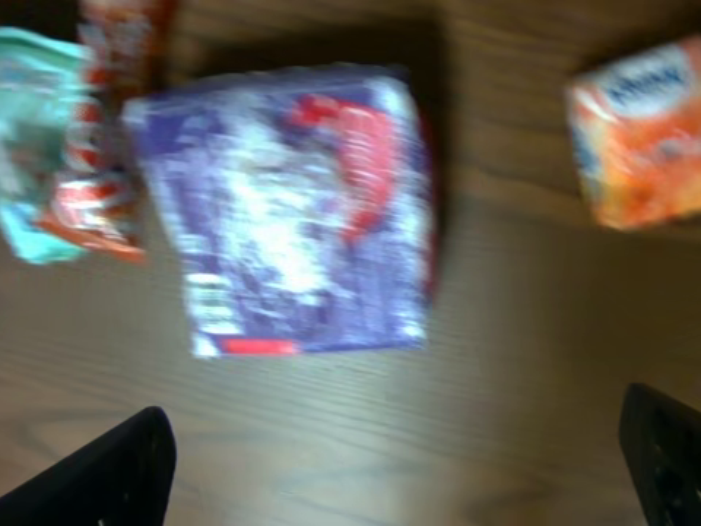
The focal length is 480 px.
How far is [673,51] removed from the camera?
0.603 ft

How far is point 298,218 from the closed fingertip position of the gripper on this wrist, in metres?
0.119

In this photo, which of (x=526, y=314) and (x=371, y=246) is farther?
(x=526, y=314)

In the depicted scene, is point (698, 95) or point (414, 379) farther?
point (414, 379)

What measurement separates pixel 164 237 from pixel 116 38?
4.19 inches

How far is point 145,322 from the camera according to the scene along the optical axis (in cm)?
30.5

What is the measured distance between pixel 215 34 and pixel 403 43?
9.2cm

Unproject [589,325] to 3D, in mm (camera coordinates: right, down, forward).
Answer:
(137, 36, 263)

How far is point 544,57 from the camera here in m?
0.217

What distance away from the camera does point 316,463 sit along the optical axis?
0.331 metres

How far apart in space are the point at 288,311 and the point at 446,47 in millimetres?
145

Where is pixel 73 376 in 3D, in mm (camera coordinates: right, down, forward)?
(-186, 76, 330)

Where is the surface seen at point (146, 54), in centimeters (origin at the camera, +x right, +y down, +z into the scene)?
(-9.7, -10.0, 23.2)

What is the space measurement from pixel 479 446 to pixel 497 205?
163mm

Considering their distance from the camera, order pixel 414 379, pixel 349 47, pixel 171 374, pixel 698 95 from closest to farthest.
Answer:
pixel 698 95
pixel 349 47
pixel 414 379
pixel 171 374

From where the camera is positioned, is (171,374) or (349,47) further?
(171,374)

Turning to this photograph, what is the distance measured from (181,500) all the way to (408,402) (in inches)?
7.69

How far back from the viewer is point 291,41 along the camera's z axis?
23.2 cm

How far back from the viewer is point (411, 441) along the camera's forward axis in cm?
31.2

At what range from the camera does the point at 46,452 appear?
361 millimetres

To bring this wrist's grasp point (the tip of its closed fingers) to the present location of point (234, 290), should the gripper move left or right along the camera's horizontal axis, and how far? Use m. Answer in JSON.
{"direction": "left", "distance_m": 0.058}

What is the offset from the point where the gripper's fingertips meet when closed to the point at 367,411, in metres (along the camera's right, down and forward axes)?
(0.005, 0.062, 0.213)

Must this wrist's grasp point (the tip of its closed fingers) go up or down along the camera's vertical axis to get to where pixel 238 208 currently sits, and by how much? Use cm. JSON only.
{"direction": "up", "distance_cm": 5.7}

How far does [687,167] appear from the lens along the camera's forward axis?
0.637ft

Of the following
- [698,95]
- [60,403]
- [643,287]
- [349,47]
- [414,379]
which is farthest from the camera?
[60,403]

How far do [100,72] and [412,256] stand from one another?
158 millimetres

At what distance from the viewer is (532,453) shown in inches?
11.92
